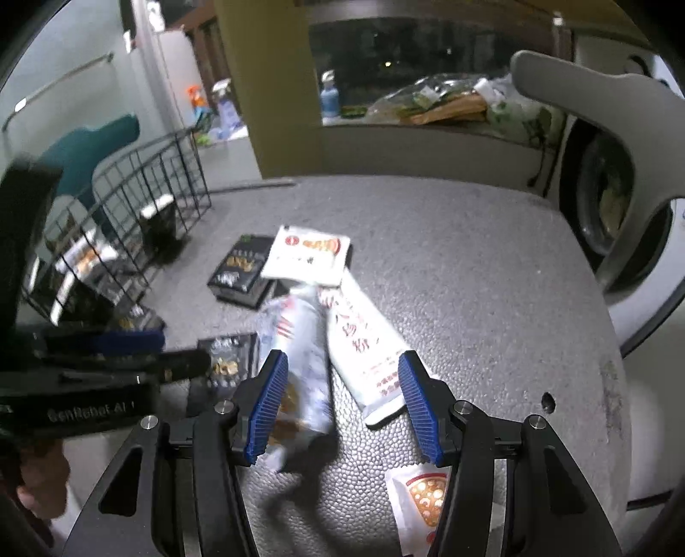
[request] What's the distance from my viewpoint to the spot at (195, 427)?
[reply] 2.5 in
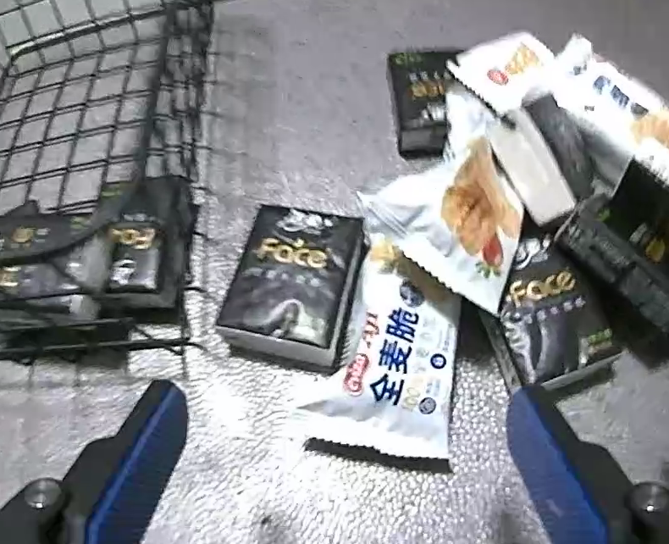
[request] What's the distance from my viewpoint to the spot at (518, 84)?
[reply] 9.9 in
